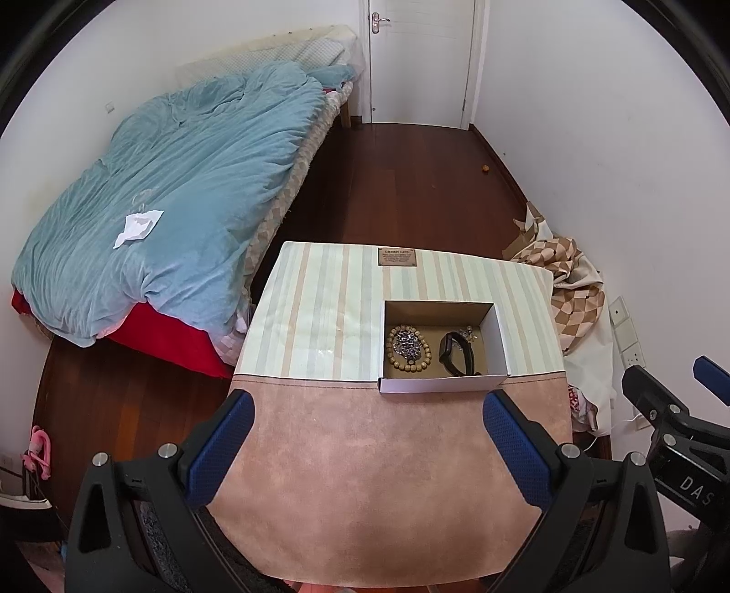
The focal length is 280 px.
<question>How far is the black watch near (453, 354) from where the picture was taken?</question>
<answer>43.2 centimetres</answer>
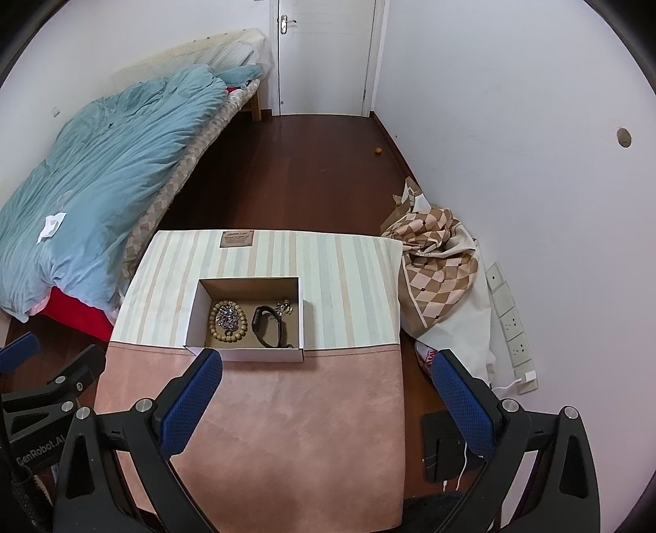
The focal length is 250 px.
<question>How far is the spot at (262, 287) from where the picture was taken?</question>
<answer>41.4 centimetres</answer>
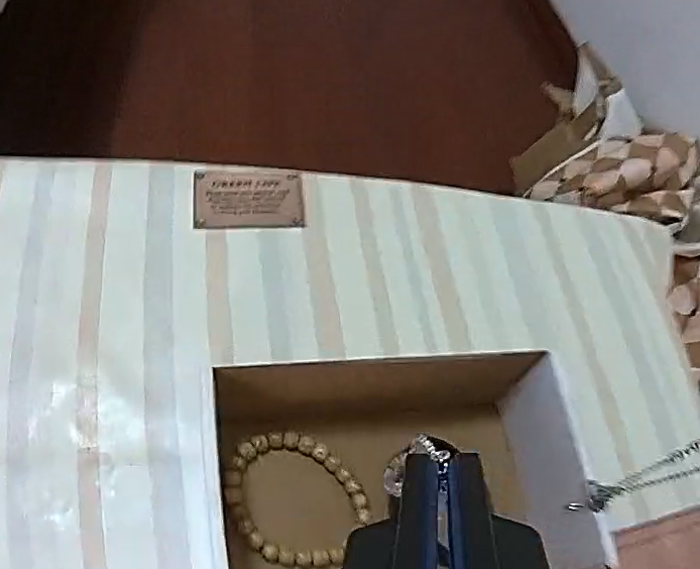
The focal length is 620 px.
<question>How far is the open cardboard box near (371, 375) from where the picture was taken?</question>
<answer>30.1 centimetres</answer>
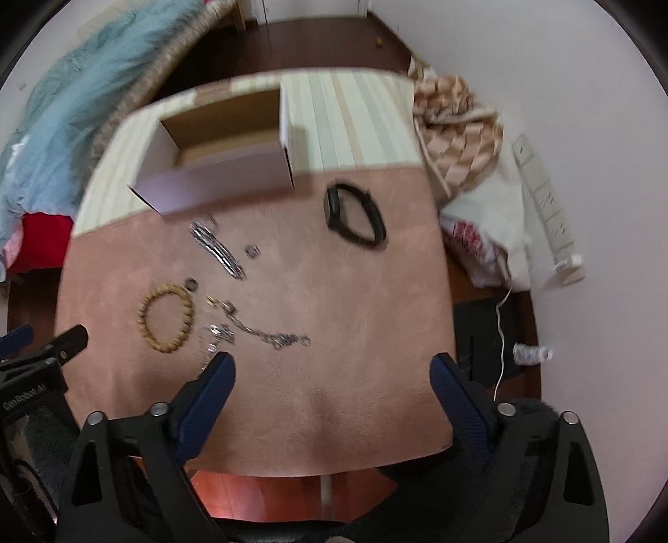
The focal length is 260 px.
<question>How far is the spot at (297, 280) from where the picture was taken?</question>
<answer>24.6 centimetres</answer>
